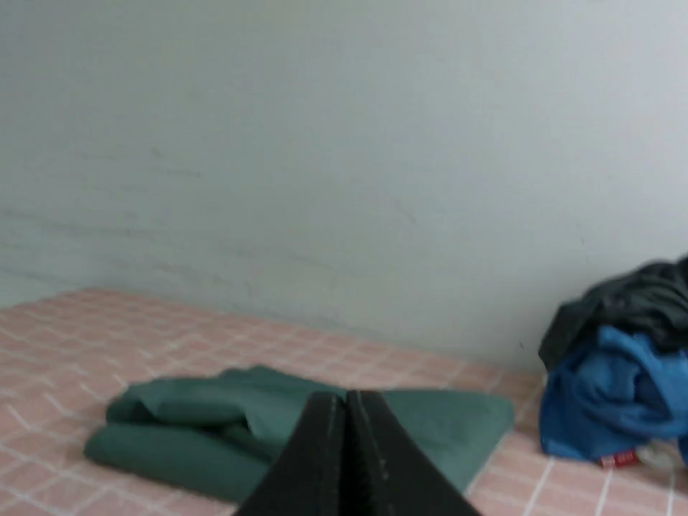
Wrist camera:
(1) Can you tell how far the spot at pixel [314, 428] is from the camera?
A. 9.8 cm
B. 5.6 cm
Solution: A
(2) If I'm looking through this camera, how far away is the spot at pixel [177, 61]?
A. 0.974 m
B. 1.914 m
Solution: A
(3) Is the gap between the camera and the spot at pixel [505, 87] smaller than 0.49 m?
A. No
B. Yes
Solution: A
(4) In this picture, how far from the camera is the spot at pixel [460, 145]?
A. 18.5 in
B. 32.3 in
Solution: B
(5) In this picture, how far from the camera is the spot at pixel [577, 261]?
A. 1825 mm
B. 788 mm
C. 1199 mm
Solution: B
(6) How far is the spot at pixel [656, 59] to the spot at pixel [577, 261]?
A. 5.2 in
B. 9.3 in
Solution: B
